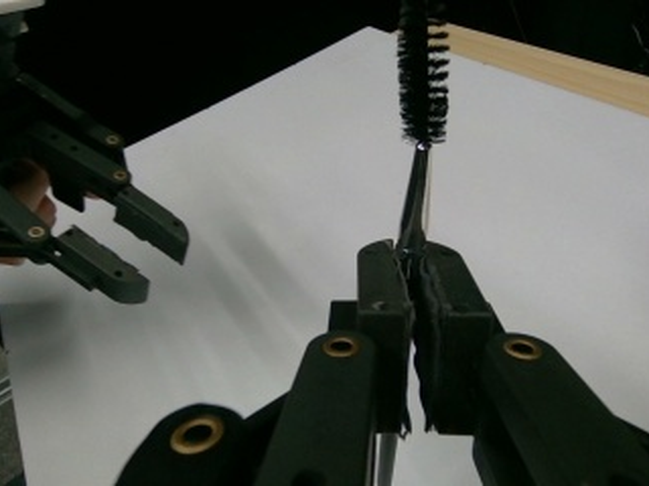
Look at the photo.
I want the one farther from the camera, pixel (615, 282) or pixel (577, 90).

Pixel (577, 90).

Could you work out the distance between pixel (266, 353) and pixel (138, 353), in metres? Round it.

0.09 m.

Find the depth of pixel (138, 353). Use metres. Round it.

0.31 m.

